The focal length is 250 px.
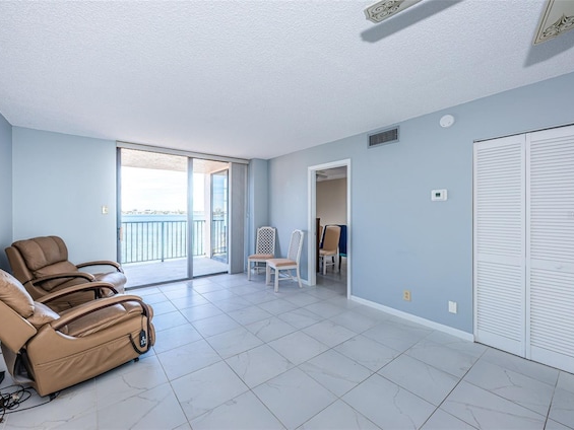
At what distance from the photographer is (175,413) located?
1.61 metres

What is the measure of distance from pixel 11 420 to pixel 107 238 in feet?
8.90

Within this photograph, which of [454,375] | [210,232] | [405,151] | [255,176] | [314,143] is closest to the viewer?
[454,375]

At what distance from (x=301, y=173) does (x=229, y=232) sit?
1.95 meters

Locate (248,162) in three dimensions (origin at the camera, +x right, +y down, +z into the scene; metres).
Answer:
(-0.86, -1.14, 5.43)

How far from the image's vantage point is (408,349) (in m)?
2.46

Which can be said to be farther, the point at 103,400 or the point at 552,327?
the point at 552,327

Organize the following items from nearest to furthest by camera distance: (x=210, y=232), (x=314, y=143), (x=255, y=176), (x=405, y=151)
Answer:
(x=405, y=151) → (x=314, y=143) → (x=255, y=176) → (x=210, y=232)

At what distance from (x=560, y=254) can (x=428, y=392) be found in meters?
1.62

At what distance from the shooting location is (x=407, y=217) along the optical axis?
315 cm

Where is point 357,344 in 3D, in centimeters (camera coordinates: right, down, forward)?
(69, 129, 253)

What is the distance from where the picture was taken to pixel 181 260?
661 centimetres

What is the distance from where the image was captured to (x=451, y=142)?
2.77m

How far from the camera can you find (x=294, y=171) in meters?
4.85

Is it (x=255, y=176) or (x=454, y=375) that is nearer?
(x=454, y=375)

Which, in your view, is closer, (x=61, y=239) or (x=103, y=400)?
(x=103, y=400)

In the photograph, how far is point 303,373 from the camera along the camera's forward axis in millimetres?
2048

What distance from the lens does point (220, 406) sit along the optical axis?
5.54 feet

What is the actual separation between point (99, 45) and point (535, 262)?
3.85 meters

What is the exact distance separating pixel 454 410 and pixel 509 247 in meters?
1.57

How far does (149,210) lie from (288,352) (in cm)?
522

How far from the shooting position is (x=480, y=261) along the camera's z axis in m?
2.62

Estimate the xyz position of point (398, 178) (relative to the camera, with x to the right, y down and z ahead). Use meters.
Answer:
(1.40, -0.46, 3.23)
